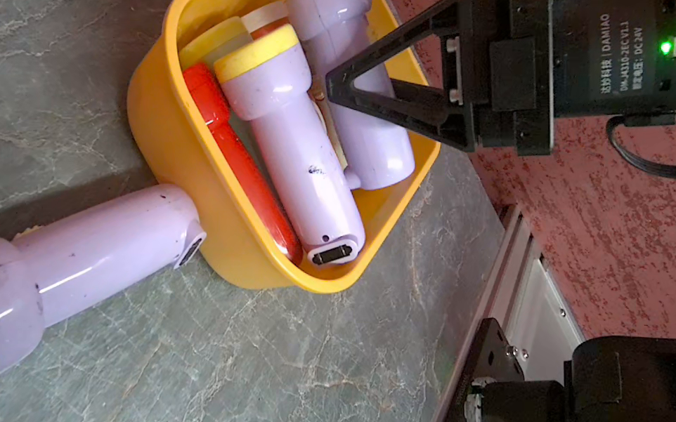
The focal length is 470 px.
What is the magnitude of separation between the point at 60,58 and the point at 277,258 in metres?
0.148

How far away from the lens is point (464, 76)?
21.8 centimetres

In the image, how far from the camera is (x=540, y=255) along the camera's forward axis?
695 millimetres

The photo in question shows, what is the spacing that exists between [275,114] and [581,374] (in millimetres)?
289

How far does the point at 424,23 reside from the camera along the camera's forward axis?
0.223 metres

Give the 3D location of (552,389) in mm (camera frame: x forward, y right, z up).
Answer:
(399, 150, -120)

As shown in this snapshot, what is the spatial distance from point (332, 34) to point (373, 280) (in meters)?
0.190

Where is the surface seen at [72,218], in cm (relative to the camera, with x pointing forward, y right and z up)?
(17.6, -10.9, -0.3)

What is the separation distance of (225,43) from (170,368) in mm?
164

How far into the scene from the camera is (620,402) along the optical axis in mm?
354

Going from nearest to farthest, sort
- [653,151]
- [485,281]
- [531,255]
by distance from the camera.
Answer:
[485,281] < [653,151] < [531,255]

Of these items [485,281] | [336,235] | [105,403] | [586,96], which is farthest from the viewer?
[485,281]

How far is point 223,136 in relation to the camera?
236 millimetres

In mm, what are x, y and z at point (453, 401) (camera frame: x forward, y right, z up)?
(427, 88, -144)

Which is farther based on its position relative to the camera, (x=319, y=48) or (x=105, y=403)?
(x=319, y=48)

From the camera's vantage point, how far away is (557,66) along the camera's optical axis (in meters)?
0.218

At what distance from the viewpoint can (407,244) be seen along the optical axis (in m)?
0.443

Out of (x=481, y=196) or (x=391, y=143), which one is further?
(x=481, y=196)

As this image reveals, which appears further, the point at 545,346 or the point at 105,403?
the point at 545,346

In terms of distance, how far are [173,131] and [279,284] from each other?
3.71 inches

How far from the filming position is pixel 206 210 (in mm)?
225

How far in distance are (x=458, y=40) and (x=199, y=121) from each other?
118 millimetres

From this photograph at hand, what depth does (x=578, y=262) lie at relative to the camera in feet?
2.262
